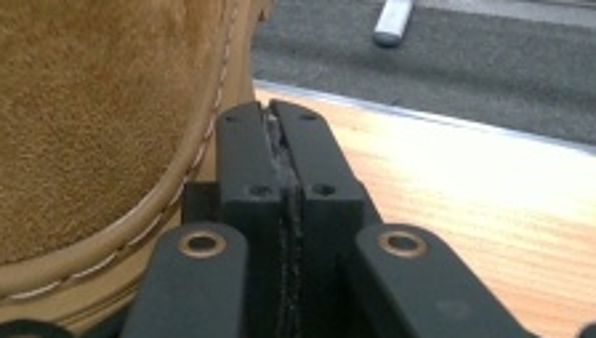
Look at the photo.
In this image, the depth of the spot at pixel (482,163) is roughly 0.40 metres.
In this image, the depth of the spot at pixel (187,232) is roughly 0.07 metres.
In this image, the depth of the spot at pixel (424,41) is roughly 1.48 metres.
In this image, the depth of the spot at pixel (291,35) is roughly 1.49 metres.
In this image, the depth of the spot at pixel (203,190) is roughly 0.09 metres.
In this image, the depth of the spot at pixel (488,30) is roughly 1.50 metres.
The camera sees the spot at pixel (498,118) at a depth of 1.31 metres.
